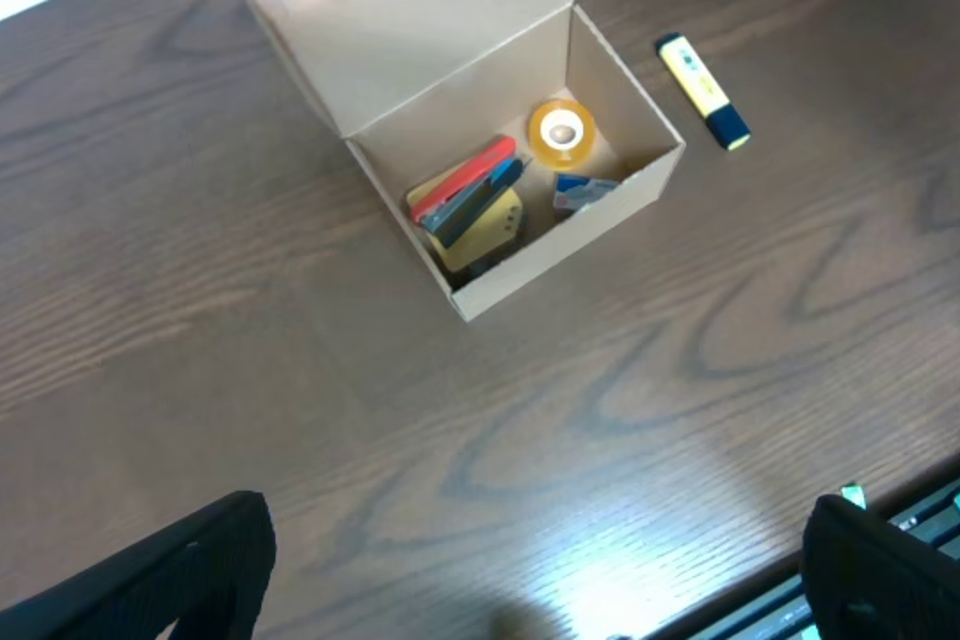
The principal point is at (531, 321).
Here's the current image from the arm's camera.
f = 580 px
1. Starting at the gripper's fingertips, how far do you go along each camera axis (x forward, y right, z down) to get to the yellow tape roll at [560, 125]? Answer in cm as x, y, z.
(39.4, 2.5, -19.9)
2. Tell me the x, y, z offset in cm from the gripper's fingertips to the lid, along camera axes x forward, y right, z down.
(31.4, -11.0, -22.6)
